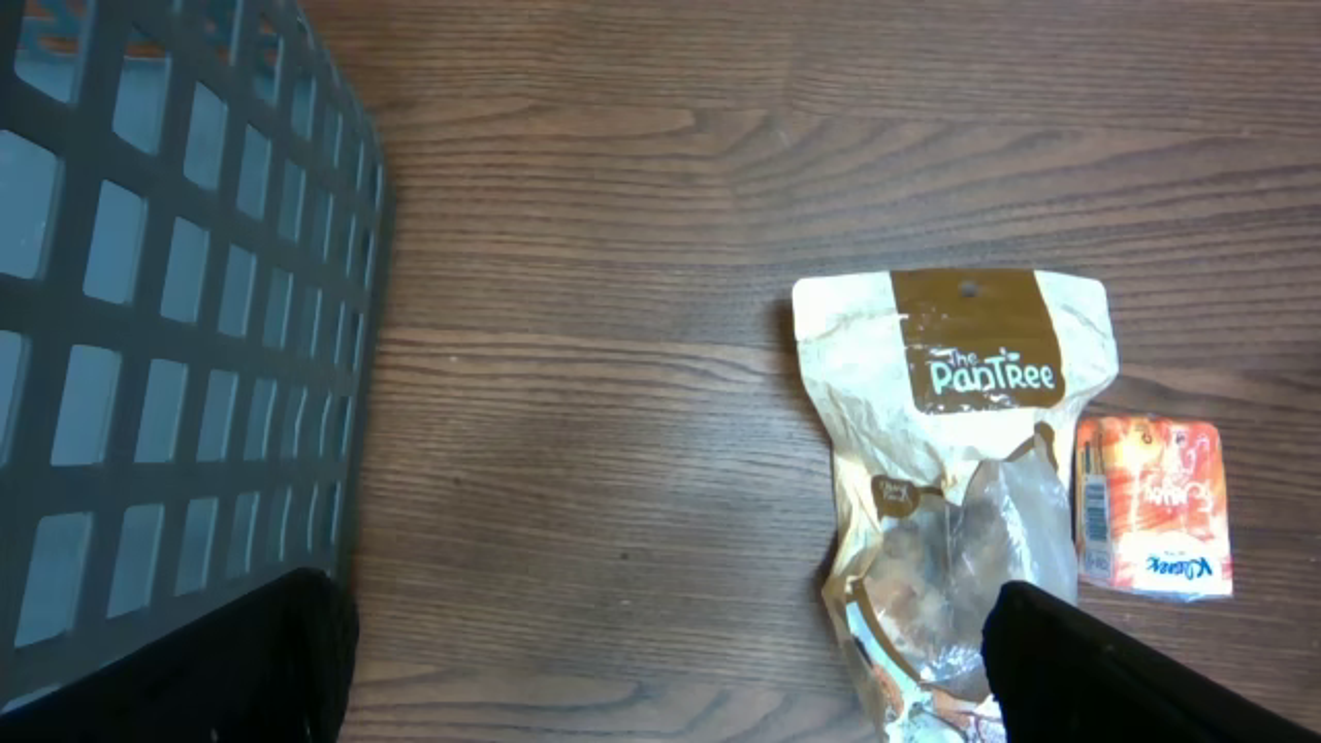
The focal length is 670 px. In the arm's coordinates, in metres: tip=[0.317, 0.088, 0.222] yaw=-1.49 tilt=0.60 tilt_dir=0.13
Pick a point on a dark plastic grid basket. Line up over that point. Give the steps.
Dark plastic grid basket: pixel (199, 199)
Where the gripper would land: (675, 512)
Offset right in the image: about -0.124 m
Offset up in the image: about 0.090 m
Image right, in the arm's axes = (cos(yaw), sin(yaw)) = (cos(-1.49), sin(-1.49)) = (0.081, -0.997)
Image up, in the arm's axes = (-sin(yaw), cos(yaw)) = (0.997, 0.081)
Move = offset right * image right + offset up * image up = -0.124 * (0.081, -0.997) + 0.090 * (0.997, 0.081) = (0.080, 0.131) m
Target = tip + move = (0.317, 0.088) + (0.080, 0.131) = (0.397, 0.219) m
Distance to move = sqrt(0.080^2 + 0.131^2) = 0.153 m
Lined up before moving (within 0.02 m)? 0.153 >= 0.02, so no
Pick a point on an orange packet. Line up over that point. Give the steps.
Orange packet: pixel (1148, 488)
Where the gripper would land: (675, 512)
Offset right in the image: about 0.208 m
Offset up in the image: about 0.014 m
Image right, in the arm's axes = (cos(yaw), sin(yaw)) = (cos(-1.49), sin(-1.49)) = (0.081, -0.997)
Image up, in the arm's axes = (-sin(yaw), cos(yaw)) = (0.997, 0.081)
Move = offset right * image right + offset up * image up = 0.208 * (0.081, -0.997) + 0.014 * (0.997, 0.081) = (0.031, -0.206) m
Target = tip + move = (0.317, 0.088) + (0.031, -0.206) = (0.348, -0.118) m
Distance to move = sqrt(0.031^2 + (-0.206)^2) = 0.208 m
Lined up before moving (within 0.02 m)? 0.208 >= 0.02, so no
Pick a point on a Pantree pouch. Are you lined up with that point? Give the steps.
Pantree pouch: pixel (956, 360)
Where the gripper would land: (675, 512)
Offset right in the image: about 0.119 m
Offset up in the image: about 0.067 m
Image right, in the arm's axes = (cos(yaw), sin(yaw)) = (cos(-1.49), sin(-1.49)) = (0.081, -0.997)
Image up, in the arm's axes = (-sin(yaw), cos(yaw)) = (0.997, 0.081)
Move = offset right * image right + offset up * image up = 0.119 * (0.081, -0.997) + 0.067 * (0.997, 0.081) = (0.076, -0.113) m
Target = tip + move = (0.317, 0.088) + (0.076, -0.113) = (0.393, -0.025) m
Distance to move = sqrt(0.076^2 + (-0.113)^2) = 0.136 m
Lined up (within 0.02 m)? 0.136 >= 0.02, so no
